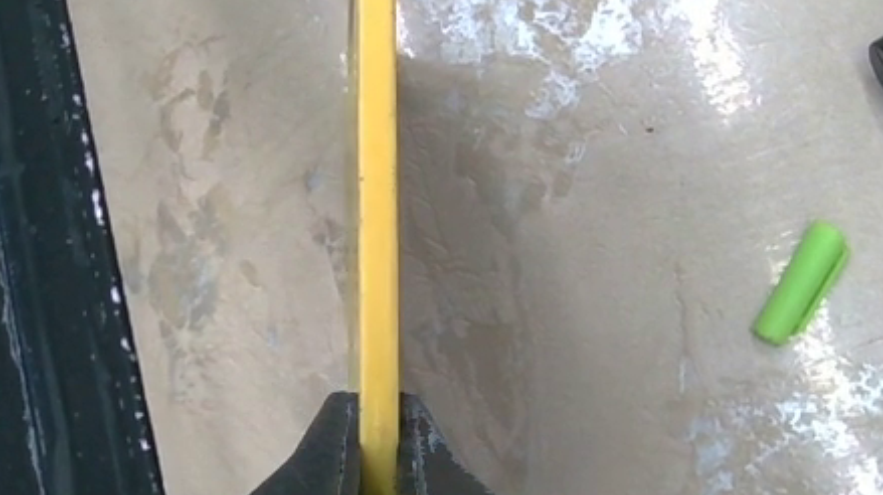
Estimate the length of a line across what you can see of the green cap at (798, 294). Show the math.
True size ~ 4.2 cm
Edges: (770, 343), (836, 228)
Size in the image = sqrt((836 - 770)**2 + (343 - 228)**2) = 133 px
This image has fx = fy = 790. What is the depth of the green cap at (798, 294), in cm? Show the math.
Distance from the camera = focal length * true size / size in the image = 790 * 4.2 / 133 = 24.9 cm
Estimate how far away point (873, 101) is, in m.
0.259
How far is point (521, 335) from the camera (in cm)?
29.9
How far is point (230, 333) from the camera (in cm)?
34.7
